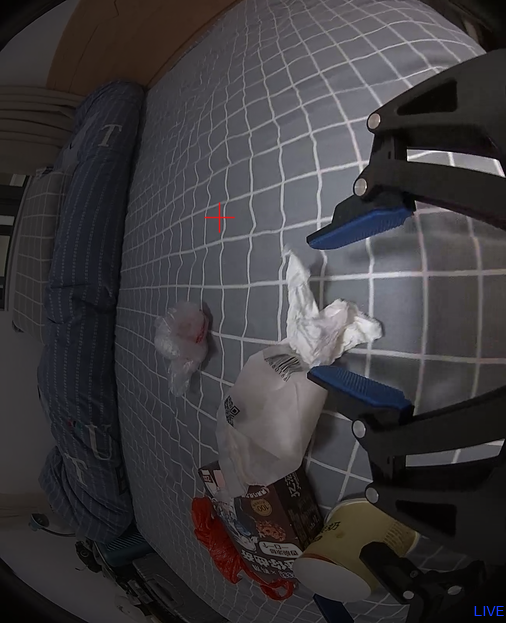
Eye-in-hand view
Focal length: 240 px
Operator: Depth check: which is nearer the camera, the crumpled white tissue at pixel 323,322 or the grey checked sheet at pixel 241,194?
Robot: The crumpled white tissue
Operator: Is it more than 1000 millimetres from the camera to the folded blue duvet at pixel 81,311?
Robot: No
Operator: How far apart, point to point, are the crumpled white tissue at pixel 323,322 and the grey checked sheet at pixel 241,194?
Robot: 173 millimetres
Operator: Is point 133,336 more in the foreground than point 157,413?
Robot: No
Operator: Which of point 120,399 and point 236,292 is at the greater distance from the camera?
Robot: Point 120,399
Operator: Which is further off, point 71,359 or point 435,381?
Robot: Point 71,359
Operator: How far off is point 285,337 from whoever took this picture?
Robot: 190 millimetres
